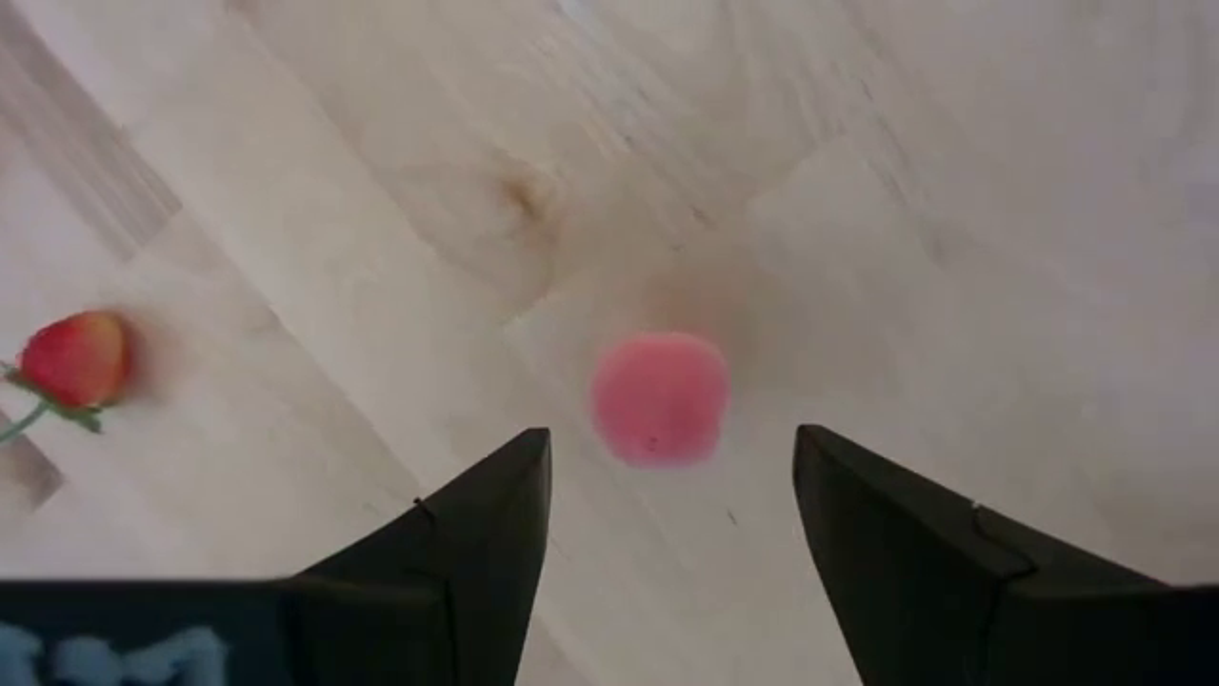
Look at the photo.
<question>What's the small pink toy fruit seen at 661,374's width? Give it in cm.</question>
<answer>About 3.2 centimetres</answer>
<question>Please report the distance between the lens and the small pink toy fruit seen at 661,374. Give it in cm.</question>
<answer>About 14.5 centimetres</answer>
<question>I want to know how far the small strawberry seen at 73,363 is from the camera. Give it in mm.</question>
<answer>About 161 millimetres</answer>
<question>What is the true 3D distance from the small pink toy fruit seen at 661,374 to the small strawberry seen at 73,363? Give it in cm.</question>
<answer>About 15.4 centimetres</answer>
